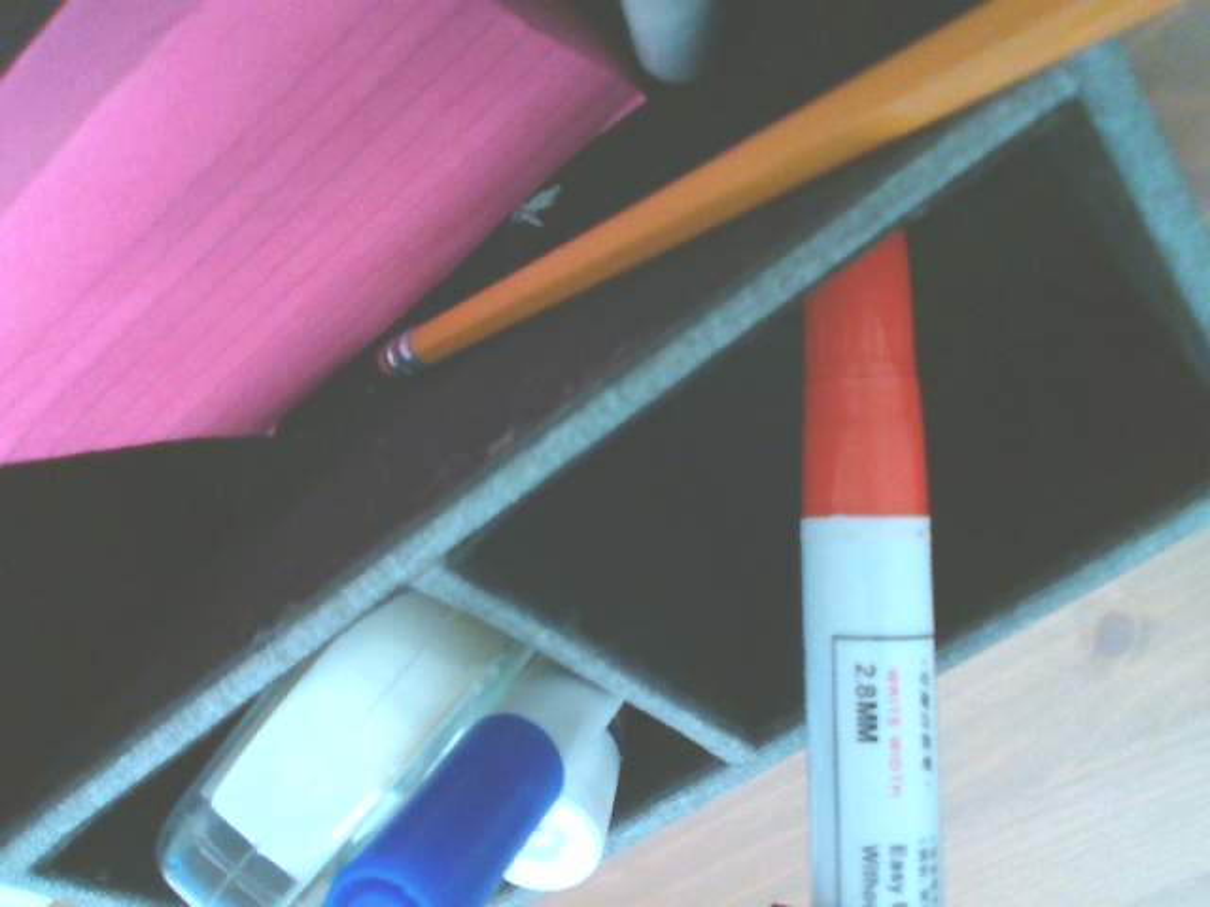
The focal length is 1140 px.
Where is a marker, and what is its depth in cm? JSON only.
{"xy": [866, 562], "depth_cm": 13.6}
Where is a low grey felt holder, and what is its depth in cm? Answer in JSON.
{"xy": [581, 482], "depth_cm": 17.5}
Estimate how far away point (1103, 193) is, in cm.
12.4
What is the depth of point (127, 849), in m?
0.181
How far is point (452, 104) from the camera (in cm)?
15.6
